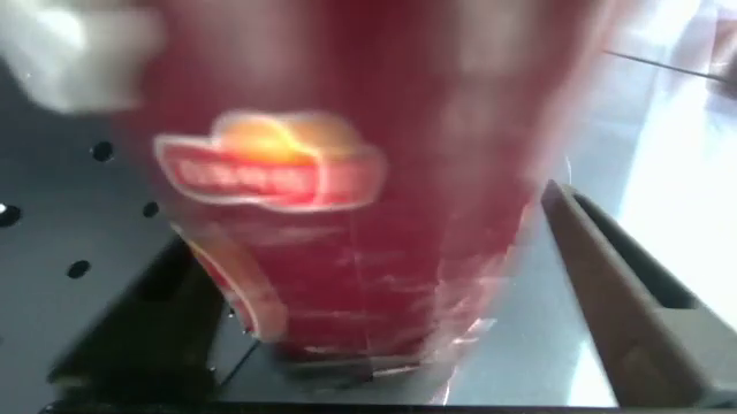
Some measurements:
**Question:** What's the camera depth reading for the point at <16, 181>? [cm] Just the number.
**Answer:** 8.7

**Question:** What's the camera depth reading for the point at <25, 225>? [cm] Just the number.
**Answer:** 9.2

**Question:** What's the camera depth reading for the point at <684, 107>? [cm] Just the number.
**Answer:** 35.0

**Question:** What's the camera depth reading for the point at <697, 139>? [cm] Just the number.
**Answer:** 32.1

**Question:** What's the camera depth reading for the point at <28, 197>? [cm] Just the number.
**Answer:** 9.0

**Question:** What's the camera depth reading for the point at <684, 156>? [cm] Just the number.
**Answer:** 30.6

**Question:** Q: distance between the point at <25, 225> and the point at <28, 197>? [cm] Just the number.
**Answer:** 0.8

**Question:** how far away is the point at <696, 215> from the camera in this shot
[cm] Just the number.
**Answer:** 26.1

